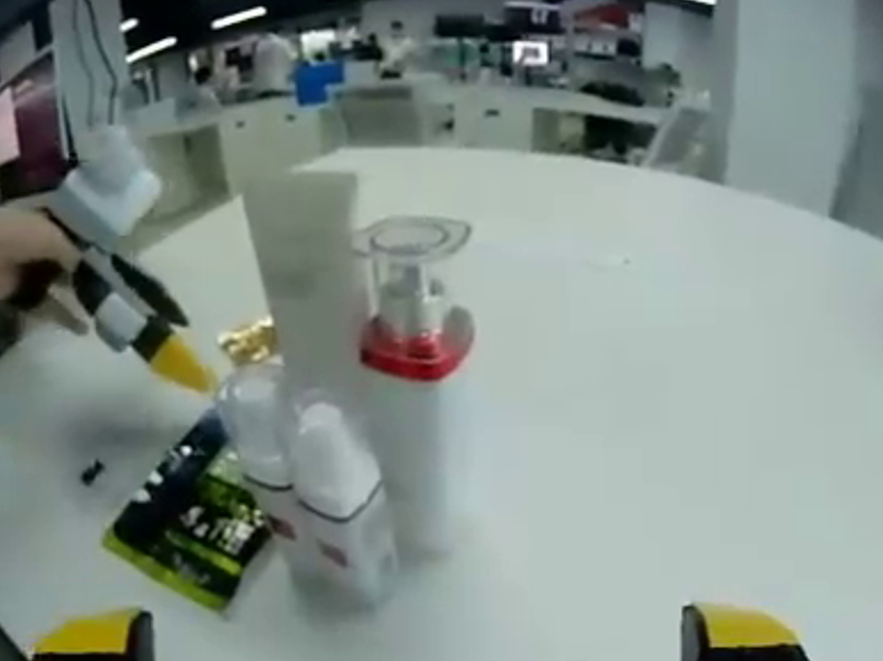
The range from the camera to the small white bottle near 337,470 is 16.9 centimeters.
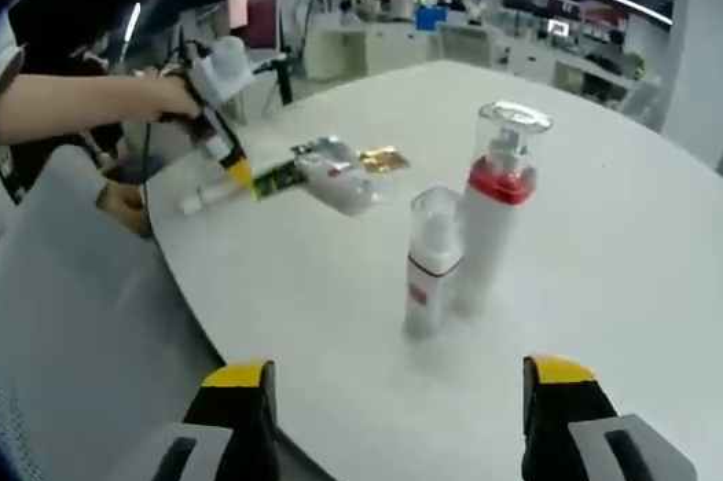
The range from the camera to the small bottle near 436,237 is 16.3 centimeters.
